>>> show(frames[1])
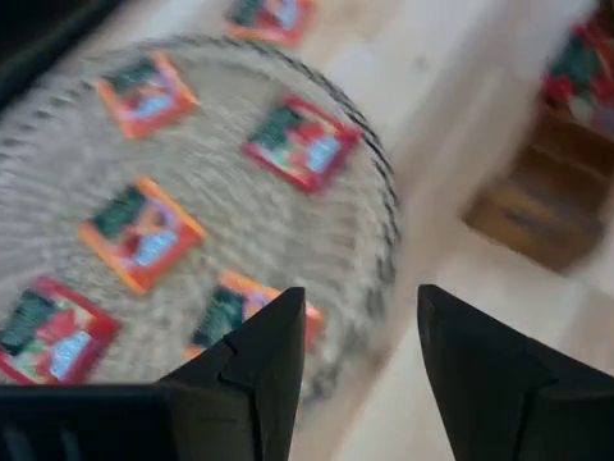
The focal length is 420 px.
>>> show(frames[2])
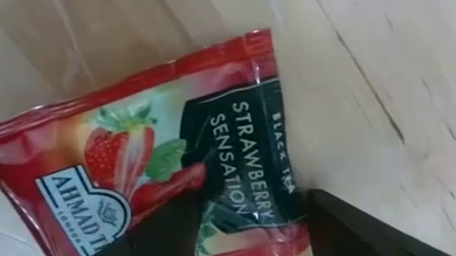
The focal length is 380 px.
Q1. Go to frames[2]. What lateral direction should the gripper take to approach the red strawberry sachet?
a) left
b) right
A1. a

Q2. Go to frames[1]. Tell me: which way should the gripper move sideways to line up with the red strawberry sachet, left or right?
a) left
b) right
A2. a

